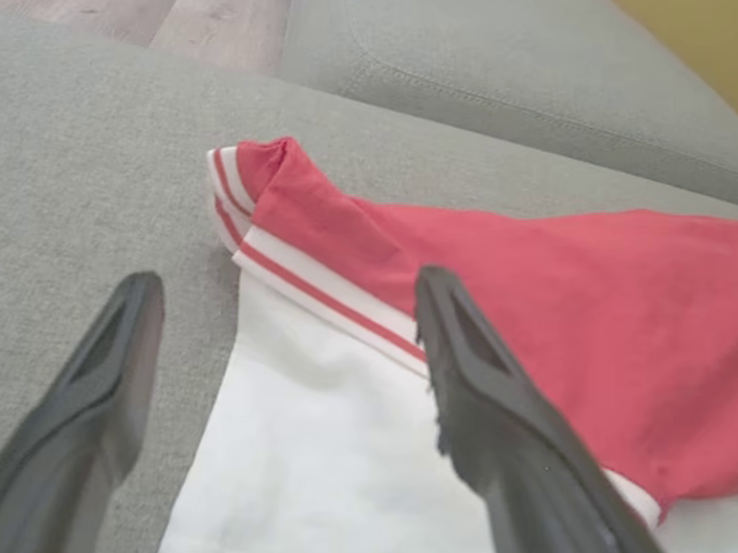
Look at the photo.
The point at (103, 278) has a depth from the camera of 23.0cm.
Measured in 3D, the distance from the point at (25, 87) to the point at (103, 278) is 15.4cm.
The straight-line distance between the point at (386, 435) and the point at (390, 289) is 5.4cm.
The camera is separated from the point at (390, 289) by 24.2cm.
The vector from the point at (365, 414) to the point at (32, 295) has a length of 12.1cm.
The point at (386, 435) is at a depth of 21.6cm.
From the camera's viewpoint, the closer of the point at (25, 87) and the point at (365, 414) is the point at (365, 414).
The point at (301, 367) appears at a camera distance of 22.5cm.
